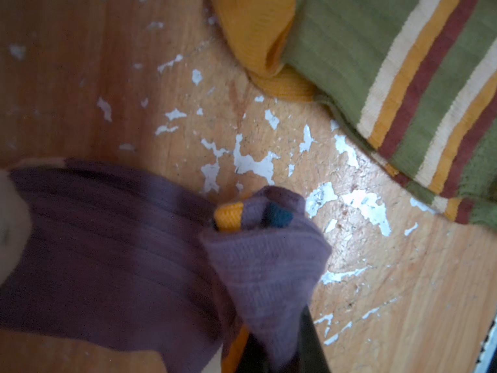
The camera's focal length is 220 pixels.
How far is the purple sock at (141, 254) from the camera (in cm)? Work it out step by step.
Actual span ≈ 10.3 cm
Edge pixels: (128, 351), (153, 173)
Span in pixels = sqrt((153 - 128)^2 + (351 - 173)^2) = 180 px
Depth = focal length * actual span / span in pixels = 220 * 10.3 / 180 = 12.6 cm
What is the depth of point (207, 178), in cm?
12.3
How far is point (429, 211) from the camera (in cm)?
13.8
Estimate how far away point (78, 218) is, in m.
0.119
